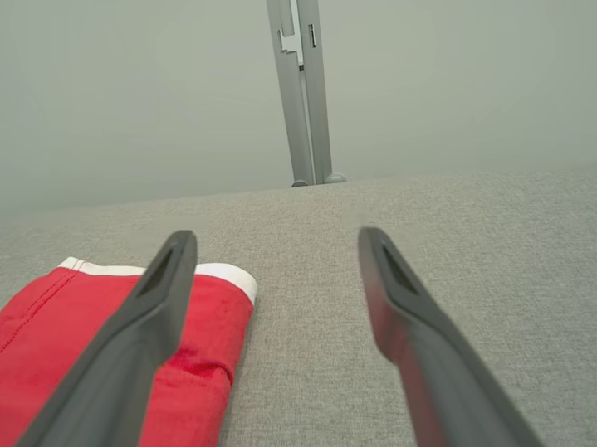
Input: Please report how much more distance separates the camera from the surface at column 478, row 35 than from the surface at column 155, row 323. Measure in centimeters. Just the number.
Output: 54.7
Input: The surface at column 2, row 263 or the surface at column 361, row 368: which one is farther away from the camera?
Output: surface at column 2, row 263
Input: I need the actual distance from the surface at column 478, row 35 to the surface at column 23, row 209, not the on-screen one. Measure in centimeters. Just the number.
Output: 93.8
